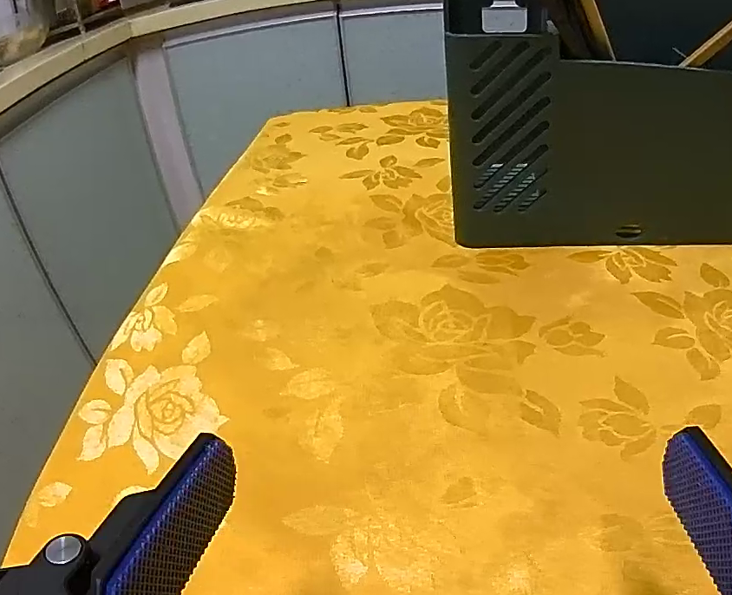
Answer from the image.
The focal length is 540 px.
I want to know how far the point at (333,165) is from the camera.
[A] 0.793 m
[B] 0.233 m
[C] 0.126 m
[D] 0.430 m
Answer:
D
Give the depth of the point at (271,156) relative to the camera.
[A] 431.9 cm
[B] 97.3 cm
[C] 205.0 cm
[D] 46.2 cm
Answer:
D
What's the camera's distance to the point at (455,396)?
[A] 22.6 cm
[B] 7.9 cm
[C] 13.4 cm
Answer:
A
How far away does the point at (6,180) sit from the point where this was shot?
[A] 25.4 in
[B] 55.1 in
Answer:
A
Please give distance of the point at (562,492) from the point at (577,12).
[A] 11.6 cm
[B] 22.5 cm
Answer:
B
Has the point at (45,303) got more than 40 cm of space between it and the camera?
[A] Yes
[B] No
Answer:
A
